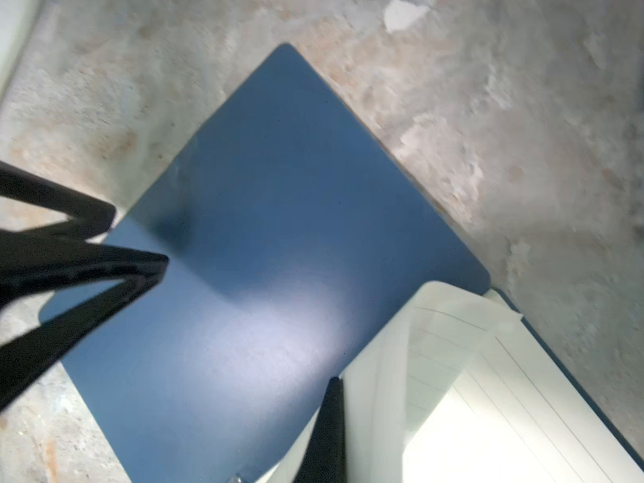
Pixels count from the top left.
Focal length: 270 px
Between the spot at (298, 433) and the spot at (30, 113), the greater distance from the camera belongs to the spot at (30, 113).
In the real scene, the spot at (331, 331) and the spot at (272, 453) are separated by 6.8 centimeters, point to point.
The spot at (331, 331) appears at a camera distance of 13.7 centimeters.
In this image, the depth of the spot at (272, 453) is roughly 14.4 centimeters.
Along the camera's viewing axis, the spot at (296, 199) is 13.9 centimeters out.
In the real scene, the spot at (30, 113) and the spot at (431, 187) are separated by 23.2 centimeters, point to point.
